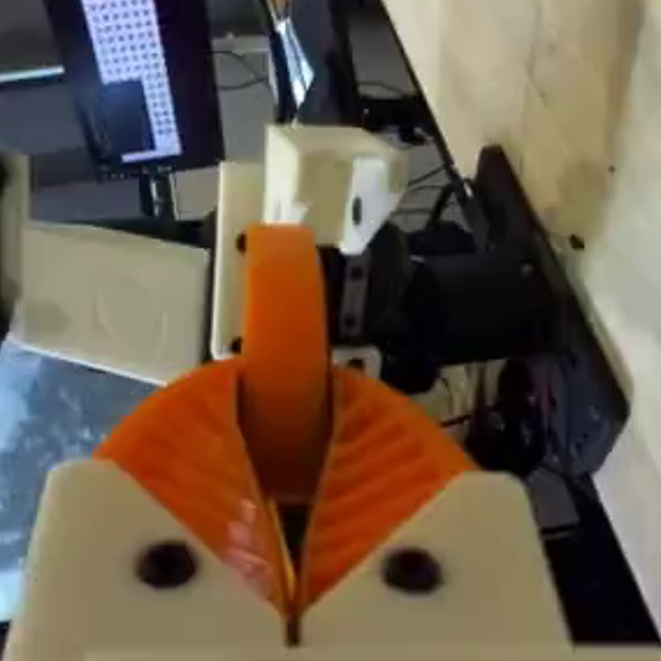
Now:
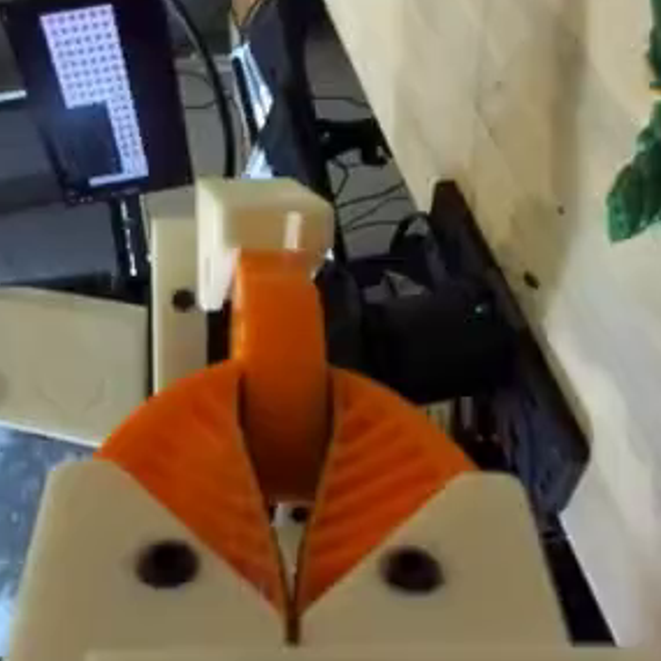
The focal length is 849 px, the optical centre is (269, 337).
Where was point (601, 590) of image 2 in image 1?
[634, 551]
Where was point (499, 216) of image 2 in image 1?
[546, 180]
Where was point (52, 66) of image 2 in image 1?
[90, 41]
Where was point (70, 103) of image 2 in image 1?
[106, 79]
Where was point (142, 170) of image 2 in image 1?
[174, 148]
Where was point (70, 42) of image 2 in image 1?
[108, 18]
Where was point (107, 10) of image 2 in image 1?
out of view
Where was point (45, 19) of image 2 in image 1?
out of view
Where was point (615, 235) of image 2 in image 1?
out of view
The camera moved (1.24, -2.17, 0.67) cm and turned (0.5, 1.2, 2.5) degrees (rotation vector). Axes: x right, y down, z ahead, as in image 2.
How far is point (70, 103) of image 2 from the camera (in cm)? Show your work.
Same point in image 1: (106, 79)
Lens distortion: small
Corrected for the turn = (106, 79) rotated by (-0.5, -1.2, -2.5) degrees = (77, 94)
Shift in y = 94 − 103 = -9 px, too small to triangulate
Estimated depth ≈ 180.8 cm
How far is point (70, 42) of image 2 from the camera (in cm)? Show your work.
Same point in image 1: (108, 18)
Lens distortion: small
Corrected for the turn = (108, 18) rotated by (-0.5, -1.2, -2.5) degrees = (76, 33)
Shift in y = 33 − 42 = -9 px, too small to triangulate
Estimated depth ≈ 172.9 cm
